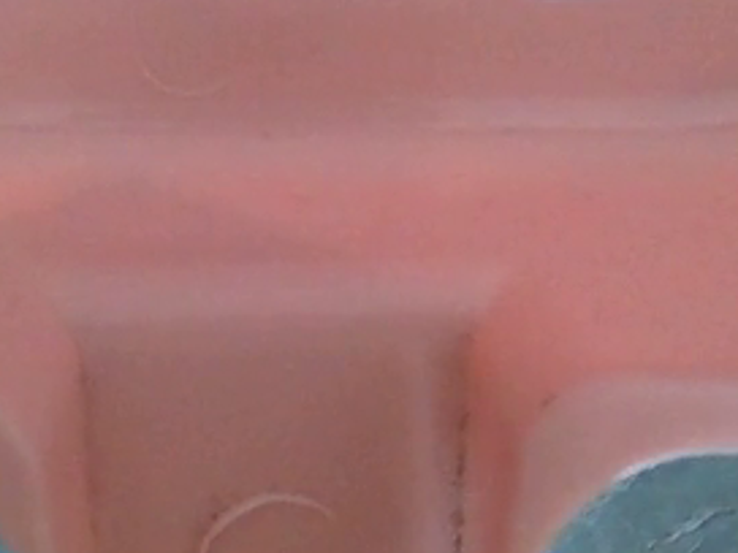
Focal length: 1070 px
Measured from the camera, point (359, 226) is 0.066 m away.
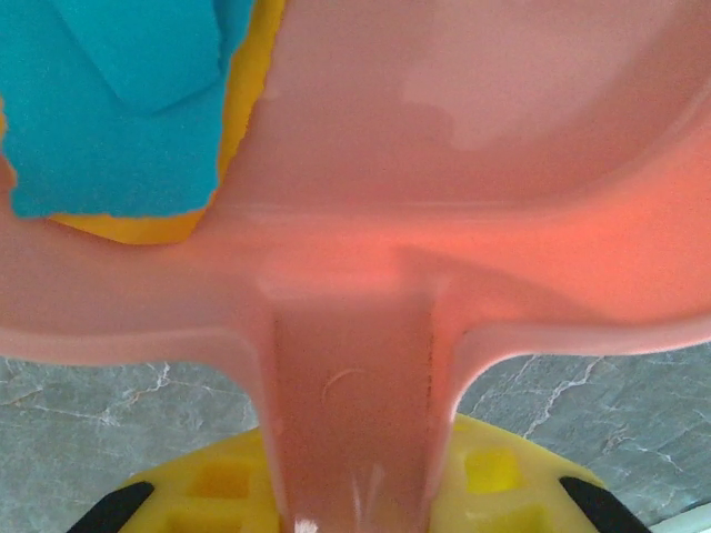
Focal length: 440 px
Measured from the camera, point (146, 103) is 0.063 m away.
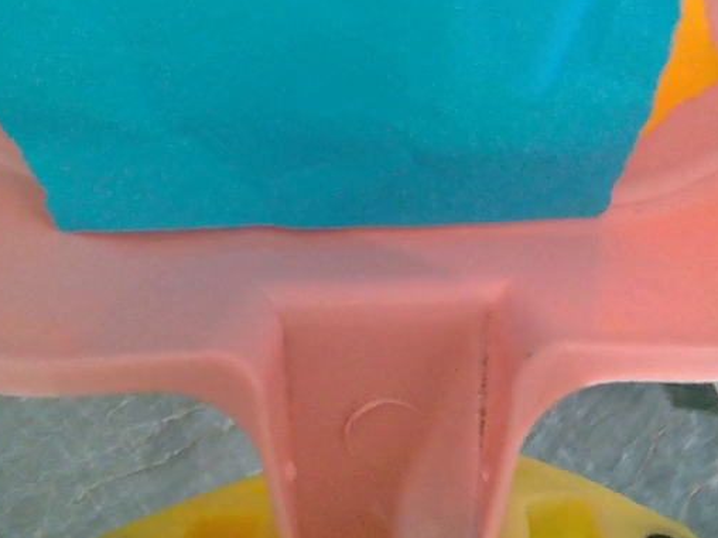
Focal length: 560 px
Measured from the camera, point (409, 117) is 0.067 m away.
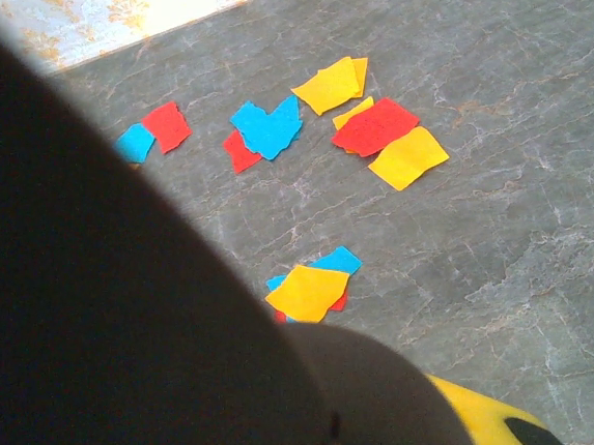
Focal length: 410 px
Measured from the camera, point (216, 136) is 0.414 m away.
